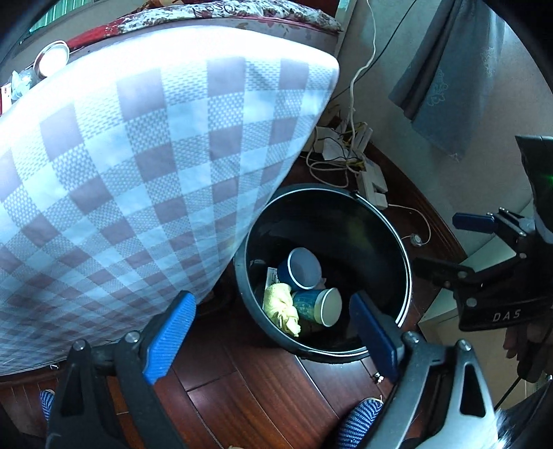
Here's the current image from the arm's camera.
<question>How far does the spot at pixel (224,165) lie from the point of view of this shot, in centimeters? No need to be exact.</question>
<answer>9</answer>
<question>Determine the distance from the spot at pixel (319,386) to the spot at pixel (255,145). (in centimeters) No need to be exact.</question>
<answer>46</answer>
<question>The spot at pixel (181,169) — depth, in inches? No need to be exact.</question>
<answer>3</answer>
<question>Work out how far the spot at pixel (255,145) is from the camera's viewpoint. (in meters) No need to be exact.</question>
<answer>0.09</answer>
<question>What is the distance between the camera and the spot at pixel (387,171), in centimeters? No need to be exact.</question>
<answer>73</answer>
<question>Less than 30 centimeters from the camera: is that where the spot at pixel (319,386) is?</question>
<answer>no</answer>
